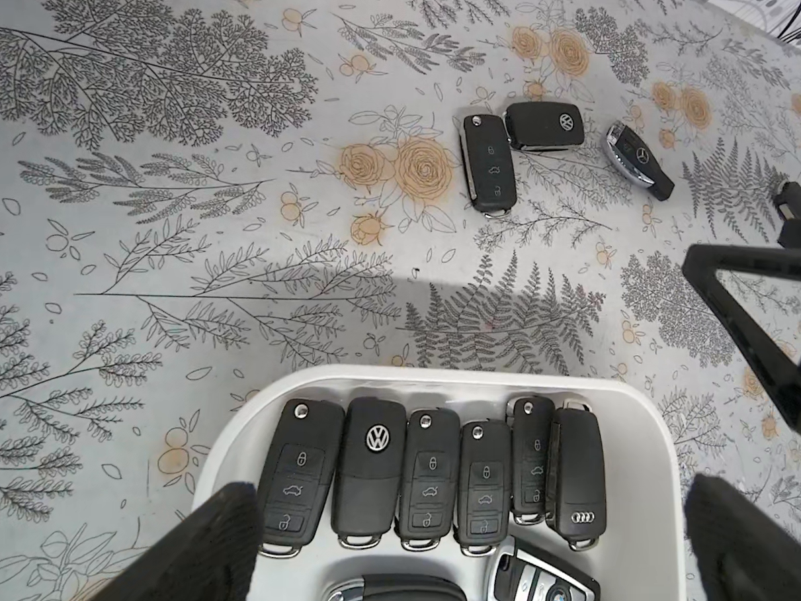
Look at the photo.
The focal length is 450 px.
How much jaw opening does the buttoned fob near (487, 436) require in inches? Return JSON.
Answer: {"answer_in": 1.2}
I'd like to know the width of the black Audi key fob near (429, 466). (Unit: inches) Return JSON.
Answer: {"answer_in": 1.2}
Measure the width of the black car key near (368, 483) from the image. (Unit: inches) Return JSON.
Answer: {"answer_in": 1.3}
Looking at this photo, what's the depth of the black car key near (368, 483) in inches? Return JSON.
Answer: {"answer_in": 9.3}
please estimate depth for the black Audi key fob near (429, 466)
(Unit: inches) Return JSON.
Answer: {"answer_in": 9.9}
